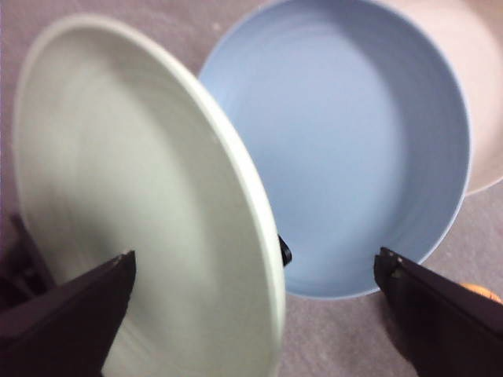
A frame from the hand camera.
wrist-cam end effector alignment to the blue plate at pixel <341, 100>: right 0.055 m and up 0.044 m
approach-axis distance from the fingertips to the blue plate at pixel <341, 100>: 0.127 m
